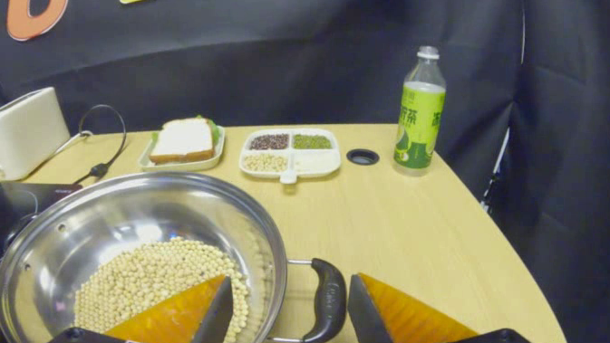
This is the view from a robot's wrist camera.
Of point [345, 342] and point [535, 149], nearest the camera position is point [345, 342].
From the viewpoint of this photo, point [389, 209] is 0.36 metres away.
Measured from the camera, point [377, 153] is 0.49 metres away.
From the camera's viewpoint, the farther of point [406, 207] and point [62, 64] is point [62, 64].
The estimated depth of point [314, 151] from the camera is 0.47 metres.
